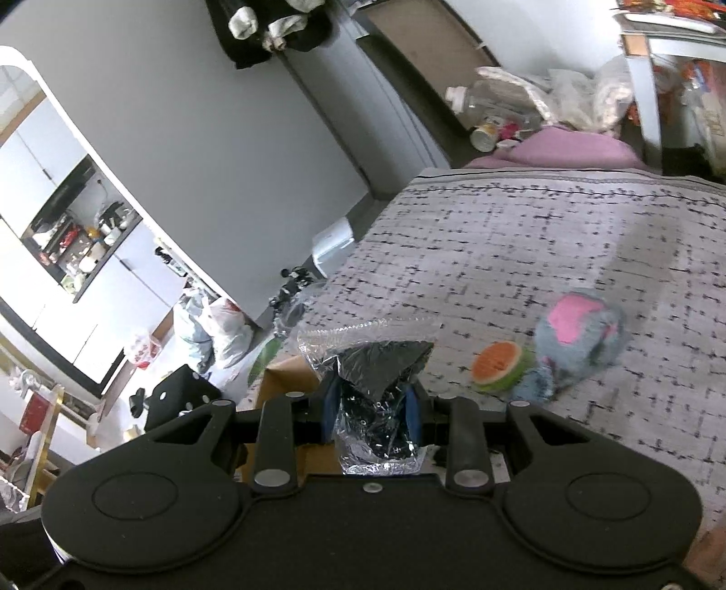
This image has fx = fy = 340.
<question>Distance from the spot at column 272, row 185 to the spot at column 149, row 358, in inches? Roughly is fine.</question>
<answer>approximately 64 in</answer>
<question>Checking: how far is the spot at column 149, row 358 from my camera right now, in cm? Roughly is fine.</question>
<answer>approximately 204 cm</answer>
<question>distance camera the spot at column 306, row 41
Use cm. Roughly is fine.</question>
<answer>approximately 100 cm</answer>
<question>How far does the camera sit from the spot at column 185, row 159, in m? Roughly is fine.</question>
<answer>approximately 1.15 m</answer>
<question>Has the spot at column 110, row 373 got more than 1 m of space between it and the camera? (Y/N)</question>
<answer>Y</answer>
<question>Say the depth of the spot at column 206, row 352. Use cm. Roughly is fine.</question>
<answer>approximately 158 cm</answer>
